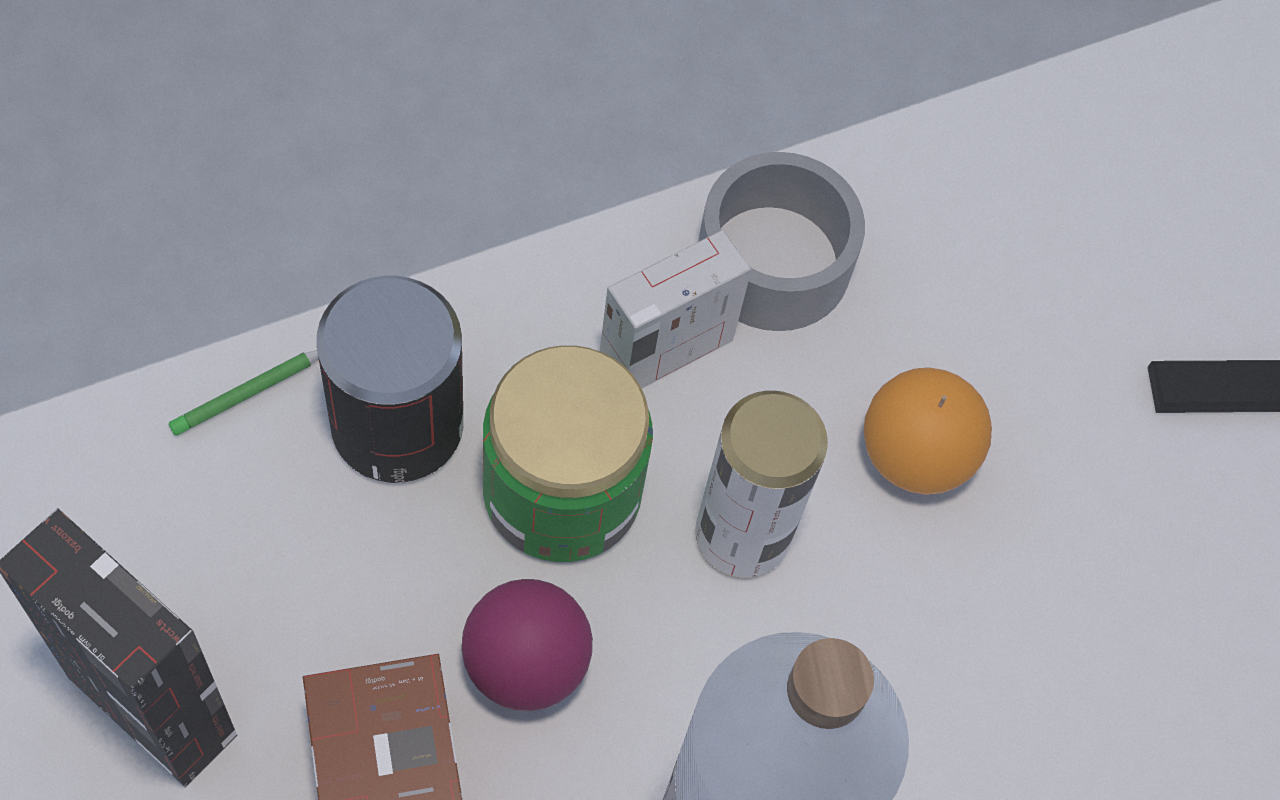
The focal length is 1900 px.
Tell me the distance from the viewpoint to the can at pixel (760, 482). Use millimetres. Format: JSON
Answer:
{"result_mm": 924}
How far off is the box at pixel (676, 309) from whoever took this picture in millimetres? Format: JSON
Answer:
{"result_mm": 1017}
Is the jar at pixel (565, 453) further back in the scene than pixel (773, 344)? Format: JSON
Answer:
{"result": false}
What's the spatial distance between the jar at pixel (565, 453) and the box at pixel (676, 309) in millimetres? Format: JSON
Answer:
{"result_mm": 113}
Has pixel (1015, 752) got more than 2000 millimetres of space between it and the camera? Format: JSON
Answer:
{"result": false}
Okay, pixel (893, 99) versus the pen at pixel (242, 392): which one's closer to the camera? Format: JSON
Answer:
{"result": "pen at pixel (242, 392)"}
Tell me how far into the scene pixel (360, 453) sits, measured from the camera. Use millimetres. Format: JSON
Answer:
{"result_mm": 1020}
